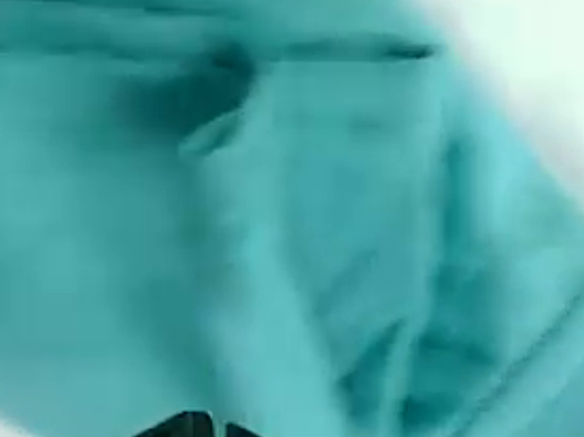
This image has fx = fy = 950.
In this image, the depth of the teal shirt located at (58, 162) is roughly 167 millimetres.
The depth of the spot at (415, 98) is 156 millimetres.
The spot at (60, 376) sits 175 millimetres from the camera.
